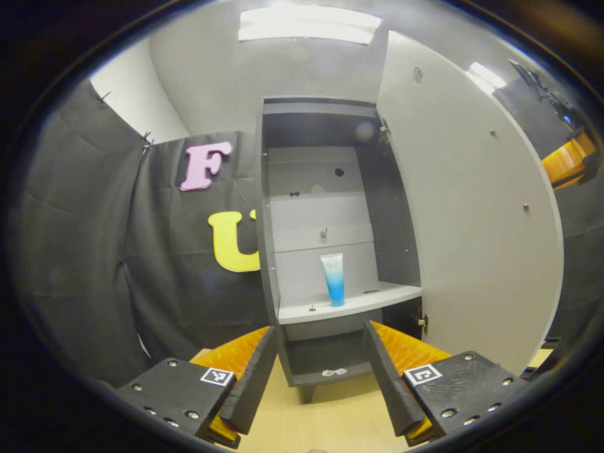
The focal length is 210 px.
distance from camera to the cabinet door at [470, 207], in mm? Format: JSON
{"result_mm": 268}
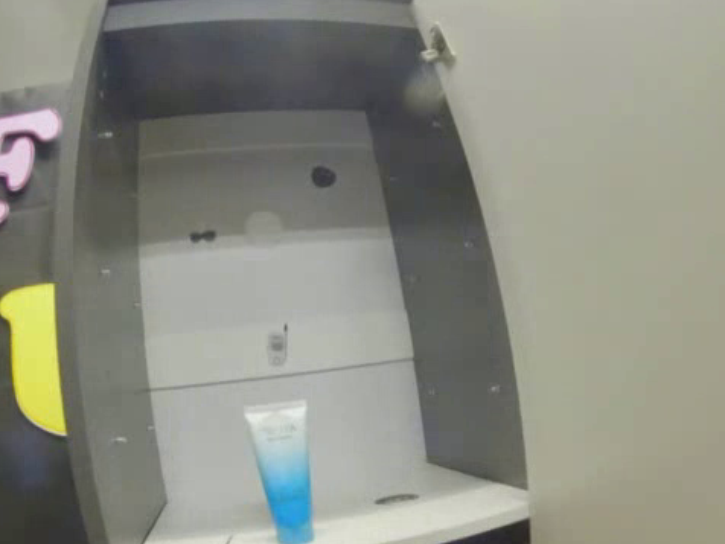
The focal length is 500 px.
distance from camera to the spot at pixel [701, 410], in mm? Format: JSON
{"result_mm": 225}
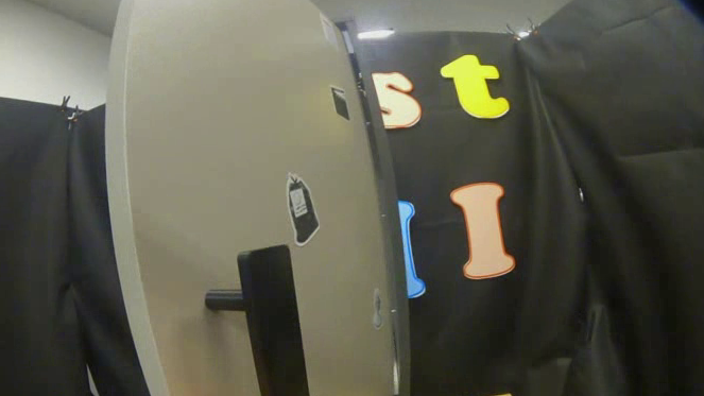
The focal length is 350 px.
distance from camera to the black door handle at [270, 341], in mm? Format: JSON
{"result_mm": 112}
